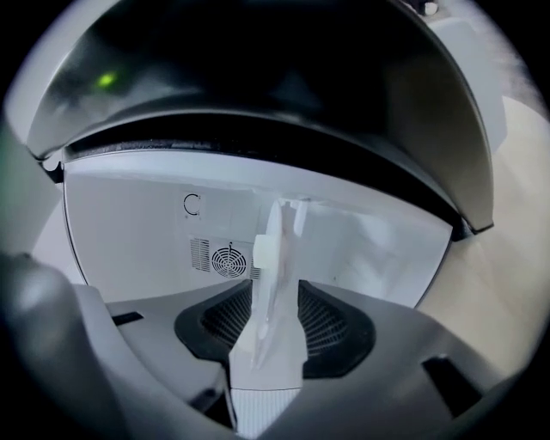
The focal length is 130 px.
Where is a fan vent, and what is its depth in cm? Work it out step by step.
Pixel: (228, 261)
Edges: (216, 250), (241, 275)
Span in the image = sqrt((241 - 216)^2 + (275 - 250)^2) = 35 px
Physical span: about 8.1 cm
Depth = focal length * physical span / span in the image = 130 * 8.1 / 35 = 30.1 cm
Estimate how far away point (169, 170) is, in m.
0.047
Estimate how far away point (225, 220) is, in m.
0.263
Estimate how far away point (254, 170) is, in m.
0.049
